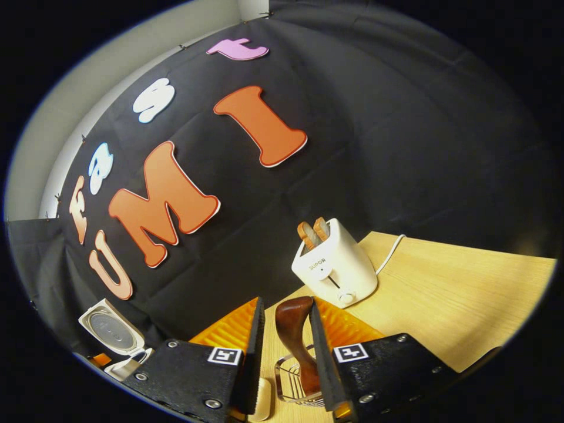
Taking depth into account, the point at (172, 98) and the point at (179, 278) are 55.6 centimeters apart.
The picture puts the point at (179, 278) at a depth of 41.0 centimeters.
The camera sees the point at (177, 252) at a depth of 39.9 centimeters.
The straight-line distance between the point at (248, 295) and the point at (269, 269) is 10.5 centimeters.
Measured from the camera, the point at (248, 295) is 43.5 centimeters away.
The direct distance between the point at (376, 148) and the point at (217, 164) works out to 38.7 centimeters.
